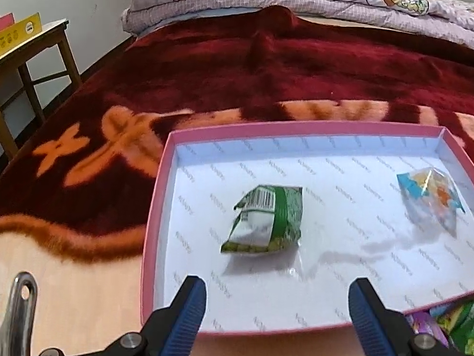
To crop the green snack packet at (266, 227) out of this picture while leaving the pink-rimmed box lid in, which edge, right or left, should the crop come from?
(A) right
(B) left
(A) right
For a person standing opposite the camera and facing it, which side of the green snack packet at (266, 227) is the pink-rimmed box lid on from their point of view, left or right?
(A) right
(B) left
(A) right
